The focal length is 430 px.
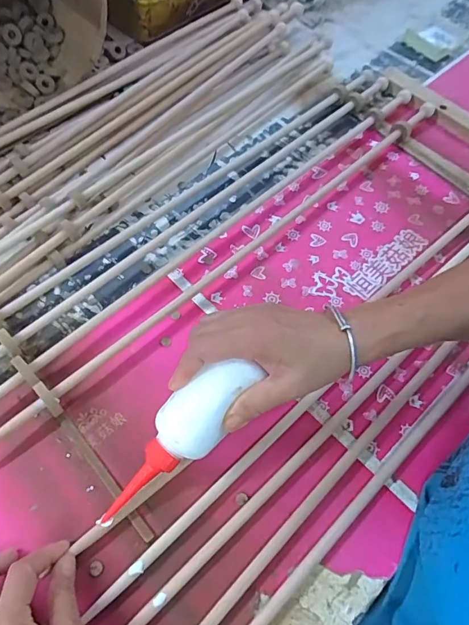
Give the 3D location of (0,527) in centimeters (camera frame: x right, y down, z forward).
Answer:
(-20.0, 18.3, 34.3)

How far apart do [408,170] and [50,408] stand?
0.524 metres

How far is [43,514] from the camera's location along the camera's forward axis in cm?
35.3

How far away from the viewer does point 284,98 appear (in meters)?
0.642

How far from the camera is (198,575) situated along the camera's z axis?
34.8cm

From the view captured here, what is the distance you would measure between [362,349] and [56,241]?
0.333 m

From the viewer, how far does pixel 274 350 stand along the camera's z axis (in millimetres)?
338

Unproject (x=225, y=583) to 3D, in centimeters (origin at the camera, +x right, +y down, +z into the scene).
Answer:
(-0.9, 22.5, 35.0)

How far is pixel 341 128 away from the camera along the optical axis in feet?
2.052

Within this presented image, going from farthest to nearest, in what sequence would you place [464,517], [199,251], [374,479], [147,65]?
[147,65], [199,251], [374,479], [464,517]

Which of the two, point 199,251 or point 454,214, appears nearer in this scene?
point 199,251

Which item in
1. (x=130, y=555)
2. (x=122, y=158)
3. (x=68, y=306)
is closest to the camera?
(x=130, y=555)

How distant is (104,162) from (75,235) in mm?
141

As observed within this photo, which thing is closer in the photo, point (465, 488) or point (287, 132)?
point (465, 488)

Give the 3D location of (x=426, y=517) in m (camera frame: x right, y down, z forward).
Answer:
(0.154, 0.169, 0.365)

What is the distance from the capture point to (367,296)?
500 millimetres

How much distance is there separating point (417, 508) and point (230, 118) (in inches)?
20.28

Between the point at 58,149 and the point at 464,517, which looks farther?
the point at 58,149

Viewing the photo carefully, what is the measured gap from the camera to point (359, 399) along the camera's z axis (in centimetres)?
44.0

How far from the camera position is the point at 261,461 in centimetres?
40.0

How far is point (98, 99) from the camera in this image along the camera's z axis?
0.600 meters

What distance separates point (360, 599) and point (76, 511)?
24.6 cm

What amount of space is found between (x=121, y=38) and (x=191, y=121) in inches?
8.54
